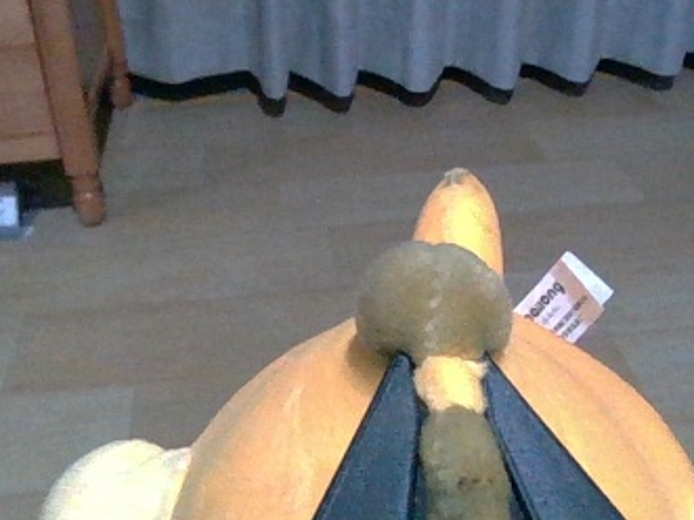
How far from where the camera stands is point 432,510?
7.8 cm

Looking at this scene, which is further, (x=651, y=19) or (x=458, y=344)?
(x=651, y=19)

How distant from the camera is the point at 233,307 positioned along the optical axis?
0.982 meters

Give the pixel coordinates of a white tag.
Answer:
(560,298)

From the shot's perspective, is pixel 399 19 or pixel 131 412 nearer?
pixel 131 412

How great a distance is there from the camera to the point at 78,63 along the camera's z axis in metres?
0.982

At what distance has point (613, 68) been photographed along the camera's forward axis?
1.498 metres

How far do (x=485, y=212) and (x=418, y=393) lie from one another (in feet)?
0.160

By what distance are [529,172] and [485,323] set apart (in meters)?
1.159

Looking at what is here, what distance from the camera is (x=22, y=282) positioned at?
3.335 feet

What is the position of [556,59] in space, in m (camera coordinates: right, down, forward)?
(0.357, -0.342, 1.389)

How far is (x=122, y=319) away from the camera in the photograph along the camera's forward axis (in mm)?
967

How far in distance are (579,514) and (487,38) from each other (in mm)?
1343

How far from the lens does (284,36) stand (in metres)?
1.323

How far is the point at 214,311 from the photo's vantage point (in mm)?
976

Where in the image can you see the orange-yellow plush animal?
(273, 487)

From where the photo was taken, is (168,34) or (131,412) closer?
(131,412)

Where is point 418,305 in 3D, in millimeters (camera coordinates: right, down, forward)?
(8, 5, 98)

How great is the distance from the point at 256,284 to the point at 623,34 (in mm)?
810
